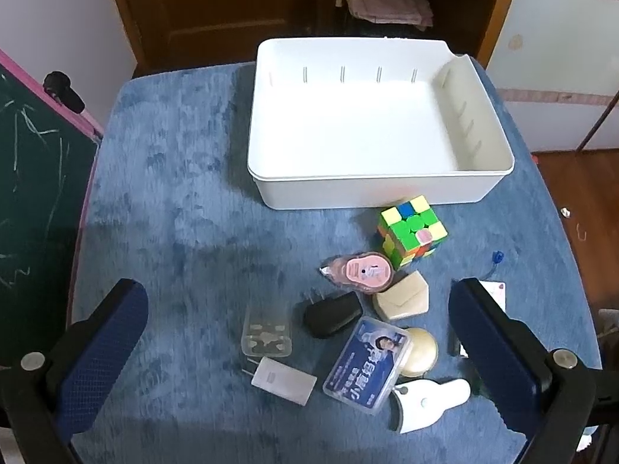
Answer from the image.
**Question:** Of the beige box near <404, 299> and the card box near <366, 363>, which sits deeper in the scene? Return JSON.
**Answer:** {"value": "beige box"}

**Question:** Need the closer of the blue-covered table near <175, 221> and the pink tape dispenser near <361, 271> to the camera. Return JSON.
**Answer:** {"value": "pink tape dispenser"}

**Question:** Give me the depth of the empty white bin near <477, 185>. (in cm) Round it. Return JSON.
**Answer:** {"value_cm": 39}

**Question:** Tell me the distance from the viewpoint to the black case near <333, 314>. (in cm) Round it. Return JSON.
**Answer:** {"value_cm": 35}

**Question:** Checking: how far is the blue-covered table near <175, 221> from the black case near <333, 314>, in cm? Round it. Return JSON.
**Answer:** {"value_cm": 22}

